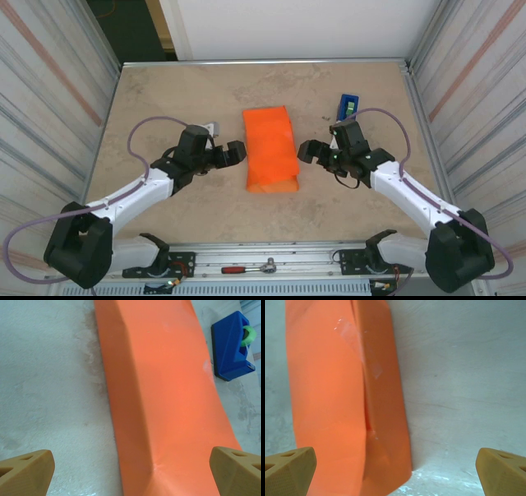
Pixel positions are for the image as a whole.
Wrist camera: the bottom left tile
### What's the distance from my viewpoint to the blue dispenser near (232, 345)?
Around 36.8 centimeters.

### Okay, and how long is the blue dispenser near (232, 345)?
Around 15.6 centimeters.

